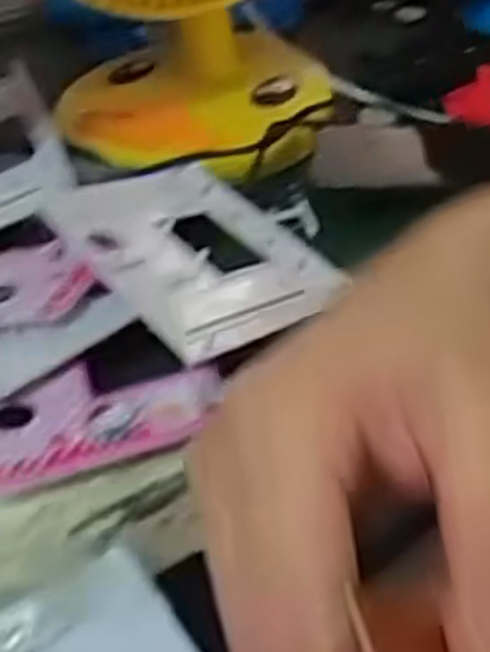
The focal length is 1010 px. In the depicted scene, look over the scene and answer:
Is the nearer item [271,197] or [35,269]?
[35,269]

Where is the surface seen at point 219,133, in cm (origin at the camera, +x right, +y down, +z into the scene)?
(-1.6, -12.6, 65.2)

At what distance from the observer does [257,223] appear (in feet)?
1.933

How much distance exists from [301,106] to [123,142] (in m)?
0.120

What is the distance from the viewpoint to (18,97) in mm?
646

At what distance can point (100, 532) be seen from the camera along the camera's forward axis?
1.421 feet

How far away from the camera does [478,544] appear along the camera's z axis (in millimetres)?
198

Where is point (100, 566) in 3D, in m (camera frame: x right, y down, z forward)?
(-0.058, 0.096, 0.425)

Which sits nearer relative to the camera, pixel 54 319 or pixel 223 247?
pixel 54 319

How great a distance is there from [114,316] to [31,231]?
119 millimetres

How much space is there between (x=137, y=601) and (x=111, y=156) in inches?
12.45

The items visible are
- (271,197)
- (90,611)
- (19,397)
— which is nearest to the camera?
(90,611)

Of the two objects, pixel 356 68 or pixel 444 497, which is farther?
pixel 356 68

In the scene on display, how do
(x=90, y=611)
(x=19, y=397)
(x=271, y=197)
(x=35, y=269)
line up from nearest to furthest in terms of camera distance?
1. (x=90, y=611)
2. (x=19, y=397)
3. (x=35, y=269)
4. (x=271, y=197)

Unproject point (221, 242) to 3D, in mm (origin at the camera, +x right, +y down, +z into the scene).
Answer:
(-13, -47, 559)

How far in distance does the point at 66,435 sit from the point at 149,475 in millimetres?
41

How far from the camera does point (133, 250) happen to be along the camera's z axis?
1.718ft

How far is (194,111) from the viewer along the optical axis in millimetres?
679

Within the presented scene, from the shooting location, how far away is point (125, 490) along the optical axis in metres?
0.442

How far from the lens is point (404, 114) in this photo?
0.673 meters

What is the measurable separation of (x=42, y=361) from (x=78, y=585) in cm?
11.3

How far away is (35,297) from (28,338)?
2.6cm

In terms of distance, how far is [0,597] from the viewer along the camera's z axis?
0.417 metres
